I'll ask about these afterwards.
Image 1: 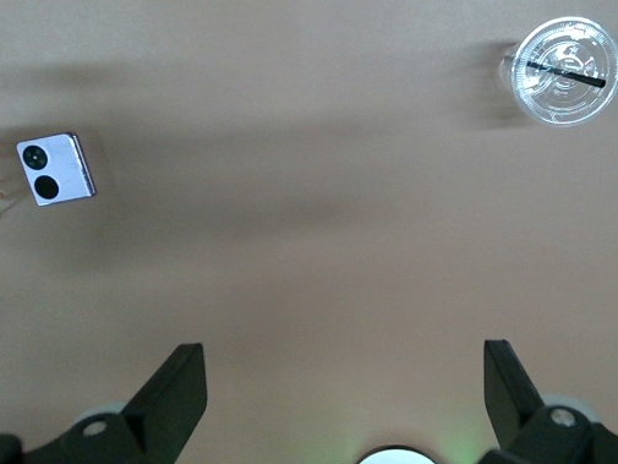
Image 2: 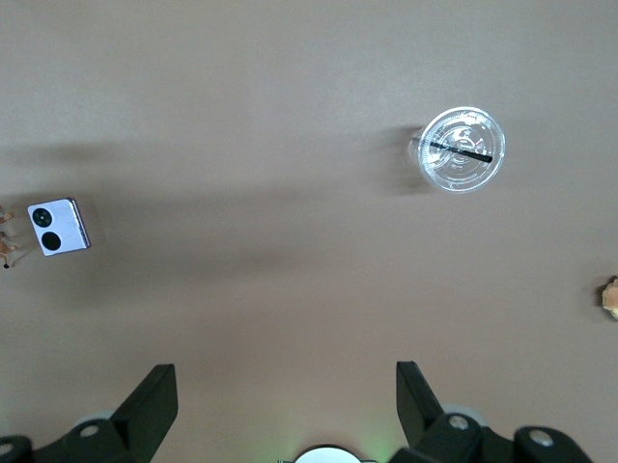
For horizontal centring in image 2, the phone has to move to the right.
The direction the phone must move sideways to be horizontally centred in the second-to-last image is right.
